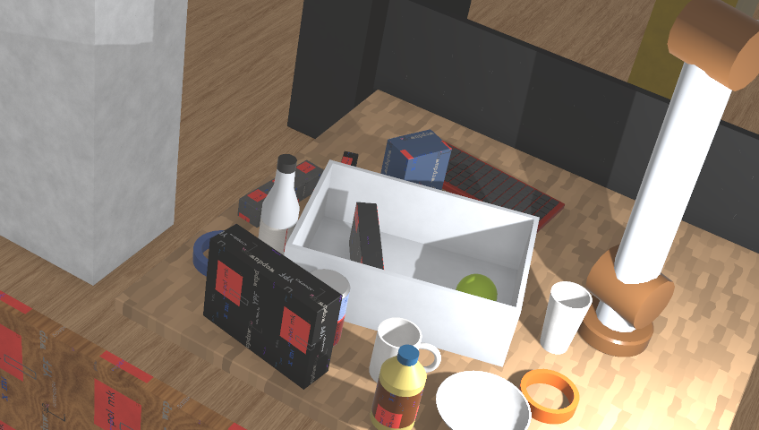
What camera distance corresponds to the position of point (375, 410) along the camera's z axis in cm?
157.4

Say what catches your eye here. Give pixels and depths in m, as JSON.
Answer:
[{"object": "cup", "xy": [564, 315], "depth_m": 1.715}]

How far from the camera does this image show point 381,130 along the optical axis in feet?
7.307

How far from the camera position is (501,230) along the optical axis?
1.890 m

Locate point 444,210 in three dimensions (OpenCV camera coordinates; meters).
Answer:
(0.114, -0.009, 1.893)

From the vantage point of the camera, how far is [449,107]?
2.287m

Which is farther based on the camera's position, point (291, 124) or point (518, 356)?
point (291, 124)

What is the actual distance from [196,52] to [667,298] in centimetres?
253.7

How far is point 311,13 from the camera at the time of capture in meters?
3.358

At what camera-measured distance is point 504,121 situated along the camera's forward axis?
2.238m

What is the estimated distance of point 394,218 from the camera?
192.9 centimetres

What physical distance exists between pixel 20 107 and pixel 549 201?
1363mm

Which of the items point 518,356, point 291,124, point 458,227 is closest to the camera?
point 518,356

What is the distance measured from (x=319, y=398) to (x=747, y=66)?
77.1 cm

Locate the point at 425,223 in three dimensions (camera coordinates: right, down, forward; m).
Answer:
(0.082, 0.015, 1.919)

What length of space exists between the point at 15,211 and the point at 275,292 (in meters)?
1.549

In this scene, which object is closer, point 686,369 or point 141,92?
point 686,369

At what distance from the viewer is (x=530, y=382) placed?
170.1 cm
